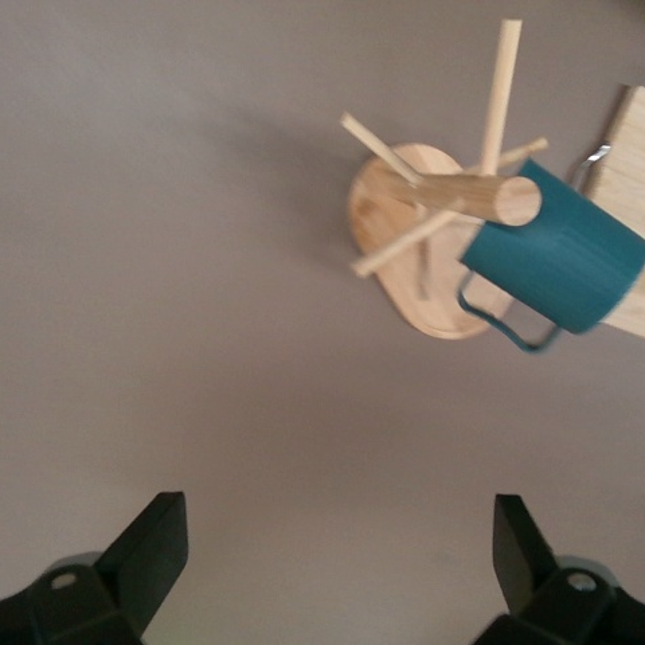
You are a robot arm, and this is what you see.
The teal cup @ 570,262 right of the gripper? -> Yes
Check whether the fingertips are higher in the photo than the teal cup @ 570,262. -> No
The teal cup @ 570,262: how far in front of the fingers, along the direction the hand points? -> 0.144 metres
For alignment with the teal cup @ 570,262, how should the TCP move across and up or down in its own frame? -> 0.124 metres right, then 0.088 metres up
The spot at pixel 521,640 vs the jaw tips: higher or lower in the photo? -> Lower
